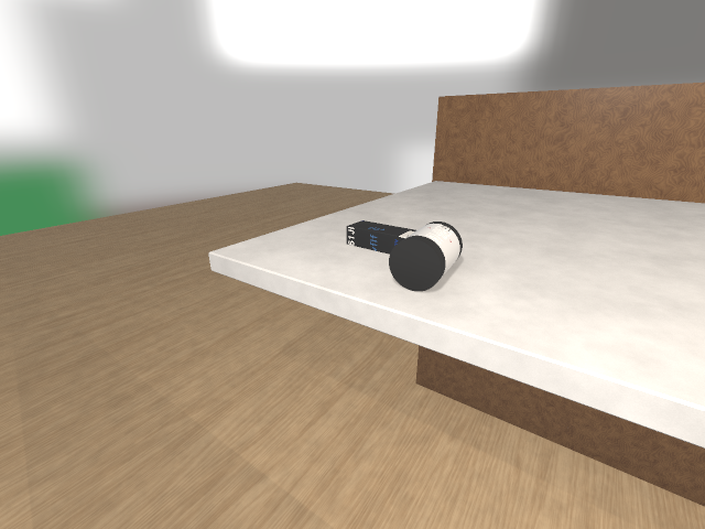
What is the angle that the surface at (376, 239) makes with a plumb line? Around 0 degrees
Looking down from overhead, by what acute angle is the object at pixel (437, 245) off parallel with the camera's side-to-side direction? Around 59 degrees
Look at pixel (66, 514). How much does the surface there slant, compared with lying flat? Around 0 degrees
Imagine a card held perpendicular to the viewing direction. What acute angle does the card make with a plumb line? Around 22 degrees
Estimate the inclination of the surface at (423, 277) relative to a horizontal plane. Around 90 degrees
